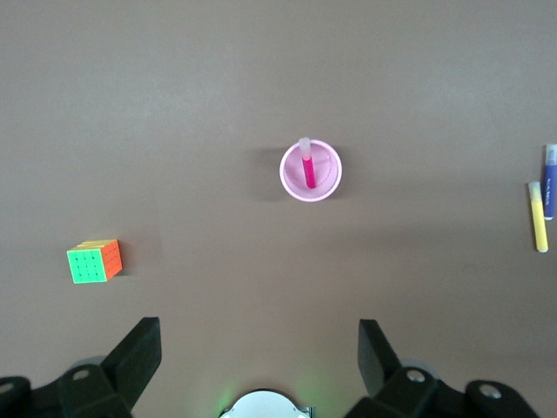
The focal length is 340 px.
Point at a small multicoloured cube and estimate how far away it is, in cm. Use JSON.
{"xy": [96, 261], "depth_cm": 57.3}
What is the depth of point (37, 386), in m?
0.692
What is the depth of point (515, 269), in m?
0.622
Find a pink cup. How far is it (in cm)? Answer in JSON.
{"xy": [322, 163], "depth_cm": 57.9}
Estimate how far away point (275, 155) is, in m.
0.584
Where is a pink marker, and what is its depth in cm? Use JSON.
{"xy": [305, 143], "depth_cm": 47.3}
